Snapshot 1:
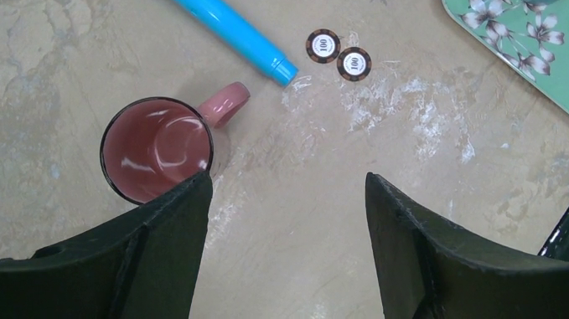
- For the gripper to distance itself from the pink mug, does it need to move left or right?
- Right.
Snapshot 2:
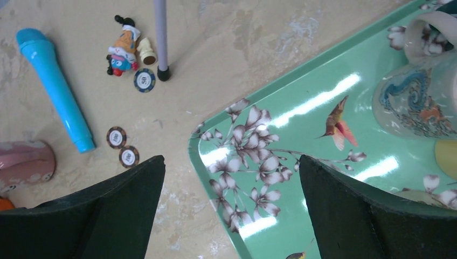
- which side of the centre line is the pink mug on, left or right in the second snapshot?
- Left.
